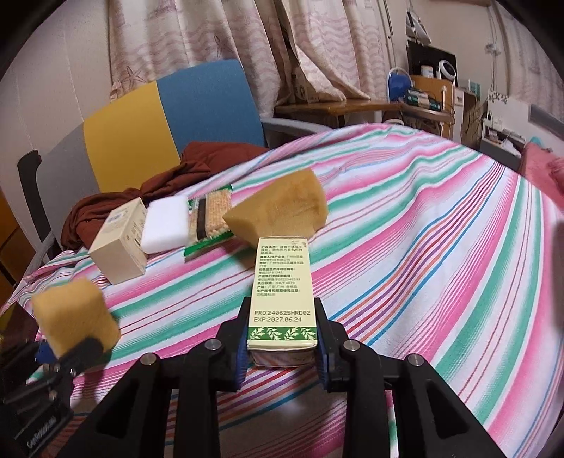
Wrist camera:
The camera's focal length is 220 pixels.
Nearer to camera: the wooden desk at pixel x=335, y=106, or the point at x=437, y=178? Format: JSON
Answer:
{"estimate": "point at x=437, y=178"}
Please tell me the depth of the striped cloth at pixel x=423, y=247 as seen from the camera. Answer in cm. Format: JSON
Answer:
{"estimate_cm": 15.1}
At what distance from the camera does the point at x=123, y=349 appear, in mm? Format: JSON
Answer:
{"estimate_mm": 127}
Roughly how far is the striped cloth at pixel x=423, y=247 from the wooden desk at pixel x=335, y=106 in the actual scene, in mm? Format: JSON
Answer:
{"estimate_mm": 835}
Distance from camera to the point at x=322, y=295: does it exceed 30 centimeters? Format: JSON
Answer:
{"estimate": false}
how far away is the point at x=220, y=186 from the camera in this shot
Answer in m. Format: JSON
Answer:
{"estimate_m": 0.305}
